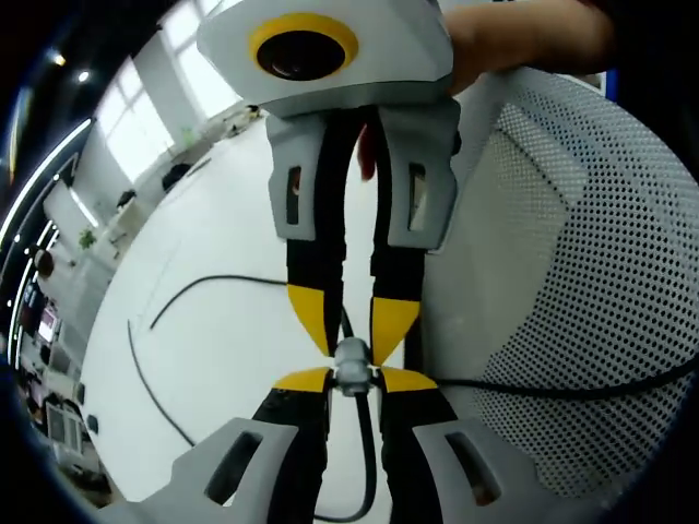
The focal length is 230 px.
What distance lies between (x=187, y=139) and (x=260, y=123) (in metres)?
1.612

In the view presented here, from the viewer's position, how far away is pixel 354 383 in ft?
0.343

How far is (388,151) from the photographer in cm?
8.1

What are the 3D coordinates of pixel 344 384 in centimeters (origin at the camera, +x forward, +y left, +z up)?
(10.5, 0.4, -6.1)

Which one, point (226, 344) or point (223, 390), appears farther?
point (226, 344)

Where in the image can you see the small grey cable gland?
(352, 366)

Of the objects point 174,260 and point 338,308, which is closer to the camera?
point 338,308

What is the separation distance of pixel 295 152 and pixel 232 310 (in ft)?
0.934

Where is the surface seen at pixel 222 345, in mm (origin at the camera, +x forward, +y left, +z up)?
(269, 181, -113)

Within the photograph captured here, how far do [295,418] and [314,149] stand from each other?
0.340ft

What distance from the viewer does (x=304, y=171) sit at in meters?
0.093

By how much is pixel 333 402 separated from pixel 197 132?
279.6cm

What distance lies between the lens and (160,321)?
1.096ft

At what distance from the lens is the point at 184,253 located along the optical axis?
447 mm

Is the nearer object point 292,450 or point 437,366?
point 292,450

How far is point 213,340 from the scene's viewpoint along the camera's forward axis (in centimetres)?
27.8

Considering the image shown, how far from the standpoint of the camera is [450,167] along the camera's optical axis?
2.93 inches

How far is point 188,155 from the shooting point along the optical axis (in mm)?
1835
